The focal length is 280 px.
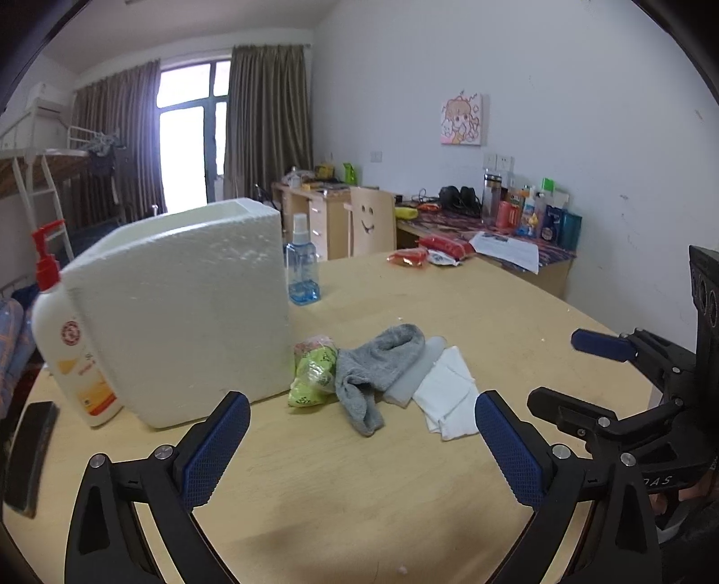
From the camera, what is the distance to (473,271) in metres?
0.538

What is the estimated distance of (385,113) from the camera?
1.662m

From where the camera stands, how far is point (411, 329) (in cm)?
29.4

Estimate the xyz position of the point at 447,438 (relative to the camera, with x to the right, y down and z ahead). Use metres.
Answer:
(0.069, 0.101, 0.201)

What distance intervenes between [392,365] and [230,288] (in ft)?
0.532

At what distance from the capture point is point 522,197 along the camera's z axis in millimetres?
933

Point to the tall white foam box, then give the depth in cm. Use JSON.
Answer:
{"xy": [179, 309], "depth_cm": 15.9}

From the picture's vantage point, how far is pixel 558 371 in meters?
0.268

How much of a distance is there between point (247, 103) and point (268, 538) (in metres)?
3.777

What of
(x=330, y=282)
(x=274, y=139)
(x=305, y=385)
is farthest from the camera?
(x=274, y=139)

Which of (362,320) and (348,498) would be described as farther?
(362,320)

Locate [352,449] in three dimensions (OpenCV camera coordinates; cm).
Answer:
(-0.7, 10.5, 19.7)

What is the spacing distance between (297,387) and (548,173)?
47.70 inches

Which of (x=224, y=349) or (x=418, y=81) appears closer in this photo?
(x=224, y=349)

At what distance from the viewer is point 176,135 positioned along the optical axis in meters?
2.328

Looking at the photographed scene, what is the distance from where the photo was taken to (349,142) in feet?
7.343

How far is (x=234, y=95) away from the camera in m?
2.311

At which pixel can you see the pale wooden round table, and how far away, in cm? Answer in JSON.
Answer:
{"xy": [359, 502], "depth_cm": 15.7}

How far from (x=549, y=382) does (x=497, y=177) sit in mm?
965
